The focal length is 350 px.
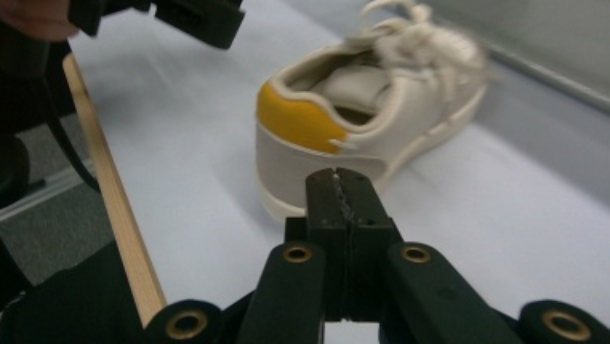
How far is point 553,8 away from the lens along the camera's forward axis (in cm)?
27.3

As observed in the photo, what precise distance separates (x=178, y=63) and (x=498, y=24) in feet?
0.835

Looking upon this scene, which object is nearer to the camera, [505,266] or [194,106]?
[505,266]

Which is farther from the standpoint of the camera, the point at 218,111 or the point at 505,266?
the point at 218,111

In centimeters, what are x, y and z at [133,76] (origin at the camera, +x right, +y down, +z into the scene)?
(-13.8, -7.7, 28.1)

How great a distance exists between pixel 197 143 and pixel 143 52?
0.458ft

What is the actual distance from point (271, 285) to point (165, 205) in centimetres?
14.9

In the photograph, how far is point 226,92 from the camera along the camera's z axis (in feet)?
0.830

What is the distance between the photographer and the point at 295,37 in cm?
28.9

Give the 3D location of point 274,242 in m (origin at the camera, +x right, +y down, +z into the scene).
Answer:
(-0.015, 0.034, 0.170)

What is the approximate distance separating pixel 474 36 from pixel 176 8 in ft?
0.686

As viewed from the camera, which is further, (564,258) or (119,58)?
(119,58)

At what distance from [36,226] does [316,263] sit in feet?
4.411

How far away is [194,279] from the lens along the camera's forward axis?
0.163 meters

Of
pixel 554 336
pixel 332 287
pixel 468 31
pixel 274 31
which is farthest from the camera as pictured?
pixel 274 31

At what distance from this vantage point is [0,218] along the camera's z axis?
3.704 feet

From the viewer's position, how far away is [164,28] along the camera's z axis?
12.93 inches

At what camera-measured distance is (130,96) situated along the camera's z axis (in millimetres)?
263

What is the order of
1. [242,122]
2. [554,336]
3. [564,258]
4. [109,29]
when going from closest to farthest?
[554,336]
[564,258]
[242,122]
[109,29]

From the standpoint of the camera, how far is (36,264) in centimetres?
100.2

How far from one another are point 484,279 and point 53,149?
5.160 ft

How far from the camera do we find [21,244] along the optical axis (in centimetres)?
105.5

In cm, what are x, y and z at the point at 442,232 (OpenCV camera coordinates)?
(6.5, 2.9, 16.4)
